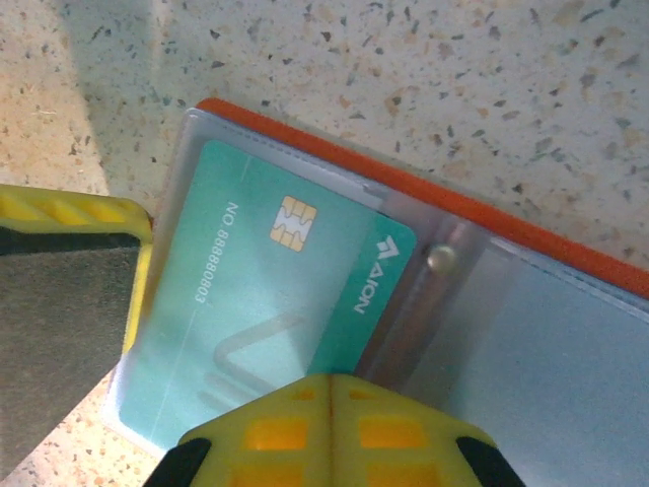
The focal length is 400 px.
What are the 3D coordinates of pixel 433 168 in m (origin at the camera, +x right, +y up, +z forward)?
(0.024, 0.018, 0.089)

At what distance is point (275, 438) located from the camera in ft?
0.240

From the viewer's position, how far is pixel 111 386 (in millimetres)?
117

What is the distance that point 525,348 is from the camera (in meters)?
0.083

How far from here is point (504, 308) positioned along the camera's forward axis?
83 millimetres

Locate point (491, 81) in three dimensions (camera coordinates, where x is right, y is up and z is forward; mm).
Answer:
(35, 35, 83)

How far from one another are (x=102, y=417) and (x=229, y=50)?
123 millimetres

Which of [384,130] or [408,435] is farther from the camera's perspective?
[384,130]

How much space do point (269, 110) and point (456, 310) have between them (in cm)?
6.6

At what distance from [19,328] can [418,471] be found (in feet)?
0.220

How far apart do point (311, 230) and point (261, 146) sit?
0.024 meters

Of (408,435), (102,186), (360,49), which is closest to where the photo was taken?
(408,435)

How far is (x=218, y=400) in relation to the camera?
0.342 feet

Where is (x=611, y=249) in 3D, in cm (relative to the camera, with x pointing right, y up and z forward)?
(5.8, 0.0, 8.0)

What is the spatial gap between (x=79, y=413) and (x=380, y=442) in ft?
0.382

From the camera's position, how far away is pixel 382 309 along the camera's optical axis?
0.089 meters

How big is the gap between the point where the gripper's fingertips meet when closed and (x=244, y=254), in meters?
0.039

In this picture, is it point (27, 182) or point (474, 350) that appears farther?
point (27, 182)

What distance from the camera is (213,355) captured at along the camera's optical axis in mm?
102

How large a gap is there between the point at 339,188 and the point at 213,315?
45 mm

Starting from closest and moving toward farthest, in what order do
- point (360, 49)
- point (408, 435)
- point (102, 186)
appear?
point (408, 435) < point (360, 49) < point (102, 186)

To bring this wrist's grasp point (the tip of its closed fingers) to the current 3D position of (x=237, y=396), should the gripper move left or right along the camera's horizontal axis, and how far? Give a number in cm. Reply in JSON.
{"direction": "left", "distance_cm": 2.4}

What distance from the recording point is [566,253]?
80 mm

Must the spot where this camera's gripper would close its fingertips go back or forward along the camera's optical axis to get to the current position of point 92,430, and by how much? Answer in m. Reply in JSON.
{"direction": "forward", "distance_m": 0.042}

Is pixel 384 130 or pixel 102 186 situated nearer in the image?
pixel 384 130

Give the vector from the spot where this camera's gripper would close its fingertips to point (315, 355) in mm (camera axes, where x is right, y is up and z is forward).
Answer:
(-4, 9, 1)

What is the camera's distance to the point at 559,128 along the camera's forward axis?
0.080 metres
